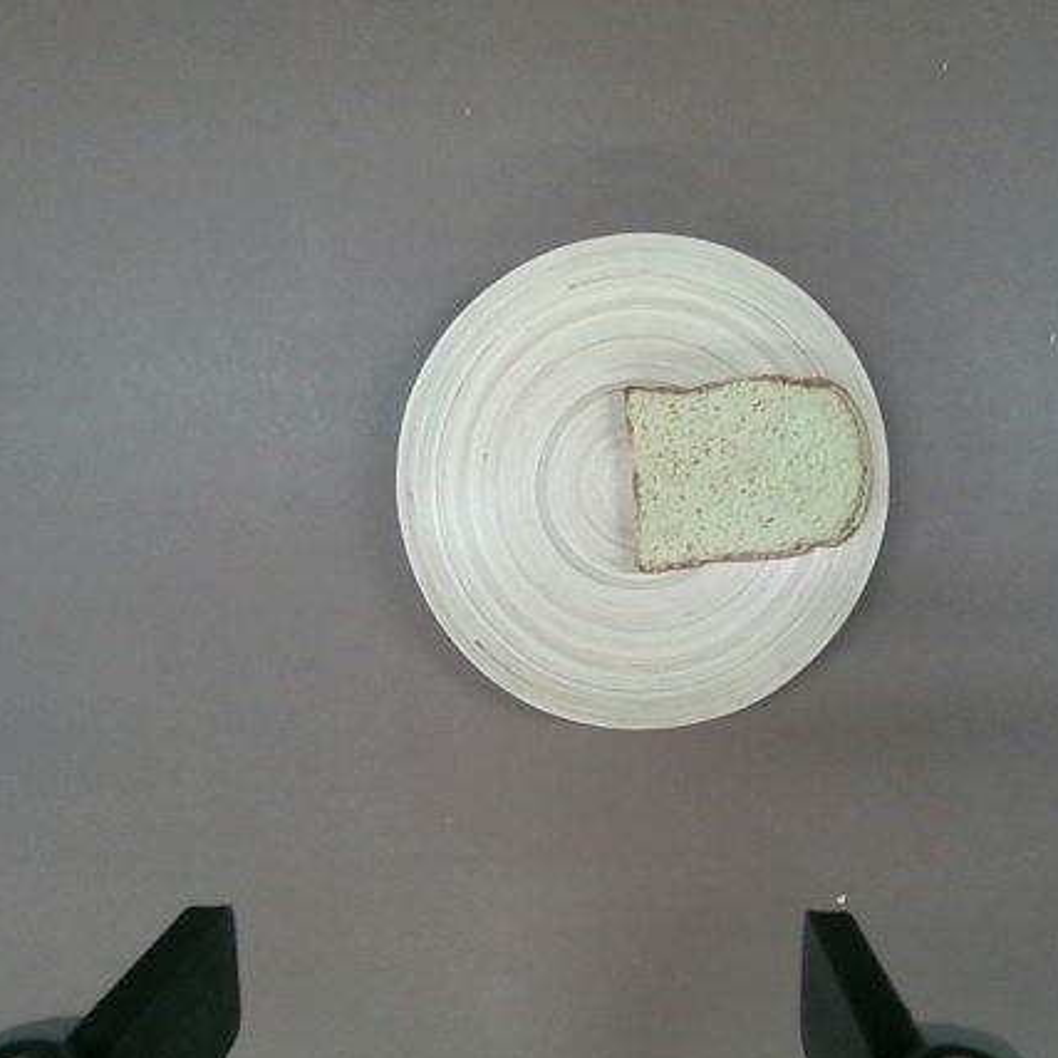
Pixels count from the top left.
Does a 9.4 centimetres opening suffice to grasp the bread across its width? No
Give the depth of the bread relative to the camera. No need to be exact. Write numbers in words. Fifty-eight centimetres
